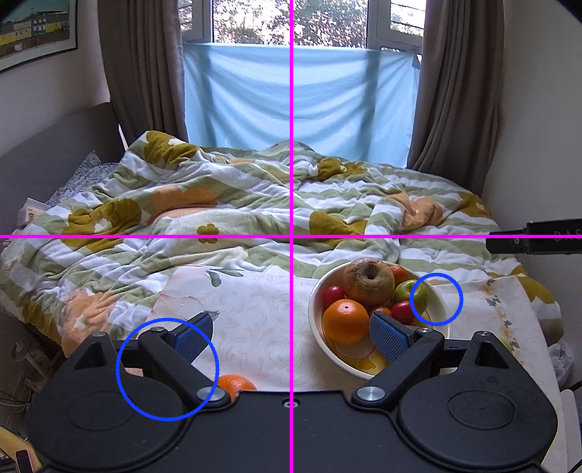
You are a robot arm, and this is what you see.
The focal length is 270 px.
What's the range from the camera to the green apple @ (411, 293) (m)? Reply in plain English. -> The green apple @ (411, 293) sits about 0.338 m away.
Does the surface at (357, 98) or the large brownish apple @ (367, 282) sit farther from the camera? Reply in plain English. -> The surface at (357, 98) lies farther out.
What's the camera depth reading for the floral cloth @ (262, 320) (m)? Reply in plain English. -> The floral cloth @ (262, 320) sits about 0.365 m away.
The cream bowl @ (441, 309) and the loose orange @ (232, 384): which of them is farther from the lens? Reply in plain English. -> The cream bowl is further.
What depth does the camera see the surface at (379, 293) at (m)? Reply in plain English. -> I'd estimate 0.334 m.
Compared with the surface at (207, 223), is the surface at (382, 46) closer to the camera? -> No
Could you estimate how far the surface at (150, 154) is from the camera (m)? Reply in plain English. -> Somewhere near 0.961 m.
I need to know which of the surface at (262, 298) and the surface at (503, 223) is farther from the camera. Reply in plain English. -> The more distant is the surface at (503, 223).
